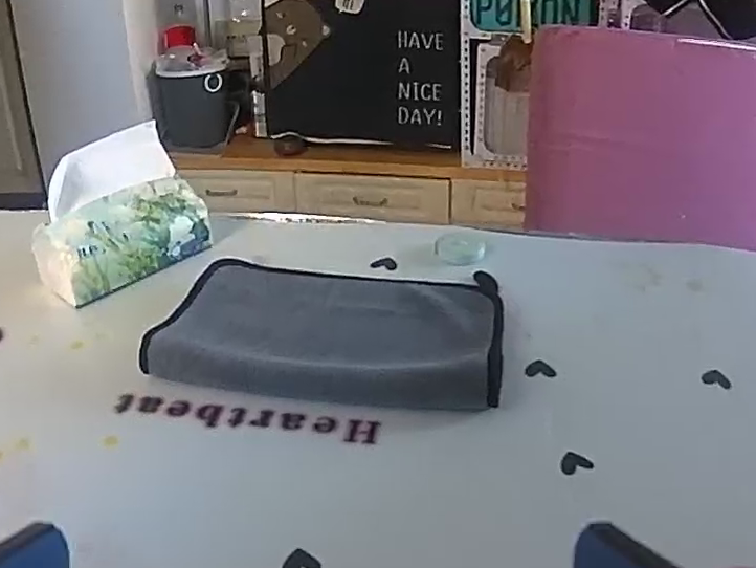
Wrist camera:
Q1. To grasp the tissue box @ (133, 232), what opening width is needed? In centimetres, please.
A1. 9.6 centimetres

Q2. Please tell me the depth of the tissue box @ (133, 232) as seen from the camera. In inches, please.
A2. 30.7 inches

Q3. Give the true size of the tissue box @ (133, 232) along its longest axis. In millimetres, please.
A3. 189 millimetres

